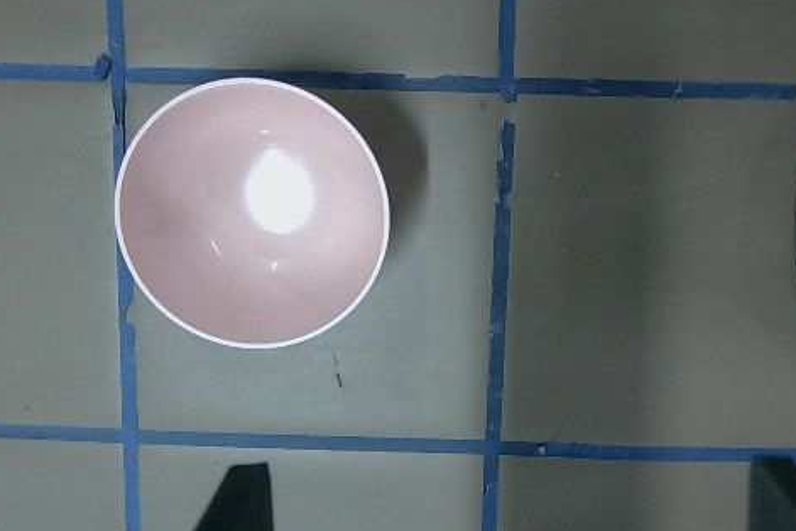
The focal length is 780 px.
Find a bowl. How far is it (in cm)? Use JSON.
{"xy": [254, 210], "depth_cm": 48.6}
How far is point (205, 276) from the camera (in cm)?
46.8
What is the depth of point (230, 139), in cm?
47.1
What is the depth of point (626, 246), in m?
0.49
